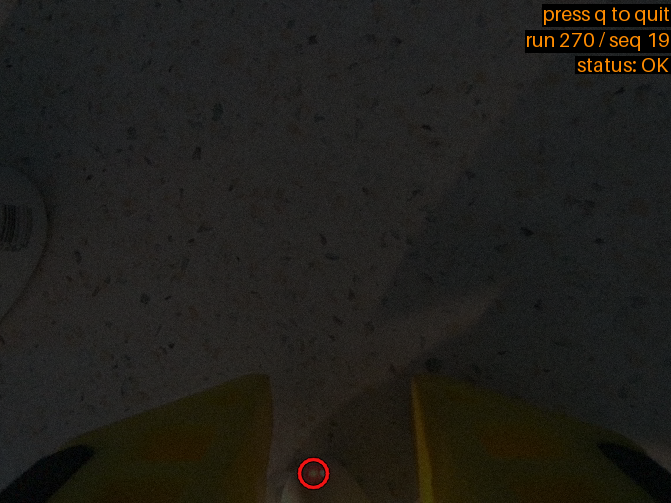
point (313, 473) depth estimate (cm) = 10
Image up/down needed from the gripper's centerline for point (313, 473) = down
